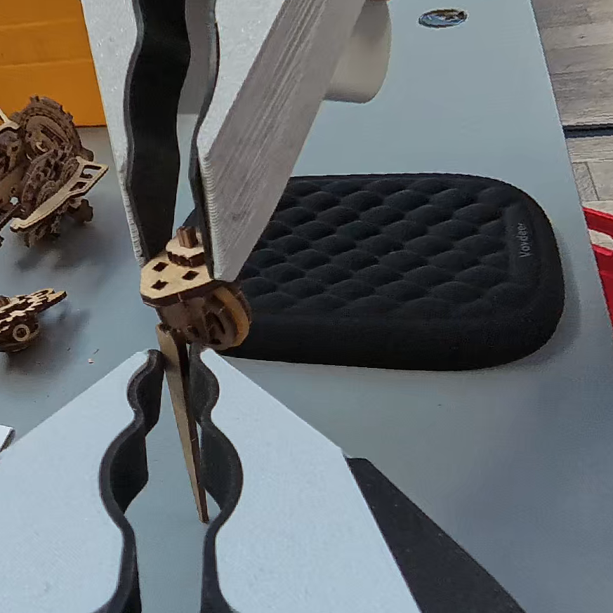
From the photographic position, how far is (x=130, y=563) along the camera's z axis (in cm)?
7.0

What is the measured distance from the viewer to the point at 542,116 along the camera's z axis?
41.1 cm

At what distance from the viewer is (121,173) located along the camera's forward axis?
131mm

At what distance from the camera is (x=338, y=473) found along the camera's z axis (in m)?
0.092

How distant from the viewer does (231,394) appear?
4.34 inches

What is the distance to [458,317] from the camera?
26.0 cm

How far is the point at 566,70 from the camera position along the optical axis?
2.116m

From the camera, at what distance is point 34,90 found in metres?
0.427

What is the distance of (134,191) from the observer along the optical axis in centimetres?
13.1
